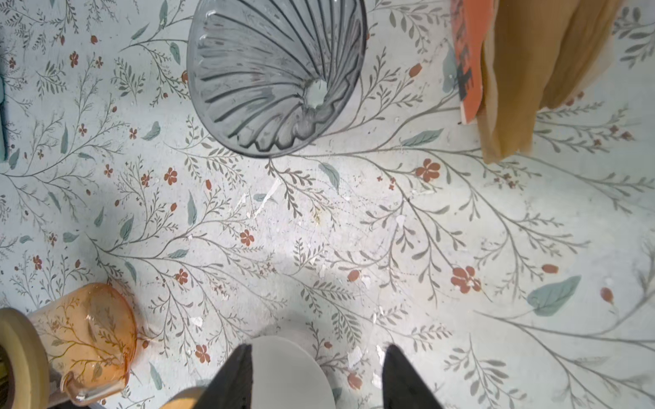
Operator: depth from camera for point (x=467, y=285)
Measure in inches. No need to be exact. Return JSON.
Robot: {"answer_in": 8}
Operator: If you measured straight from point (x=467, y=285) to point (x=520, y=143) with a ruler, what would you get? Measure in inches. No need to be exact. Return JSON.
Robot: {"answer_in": 4}
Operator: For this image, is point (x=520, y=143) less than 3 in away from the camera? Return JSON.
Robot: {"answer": false}
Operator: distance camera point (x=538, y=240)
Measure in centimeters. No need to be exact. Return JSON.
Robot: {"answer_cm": 19}
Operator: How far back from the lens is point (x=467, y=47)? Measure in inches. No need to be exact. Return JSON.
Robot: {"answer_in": 7}
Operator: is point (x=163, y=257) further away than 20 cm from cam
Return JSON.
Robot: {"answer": true}
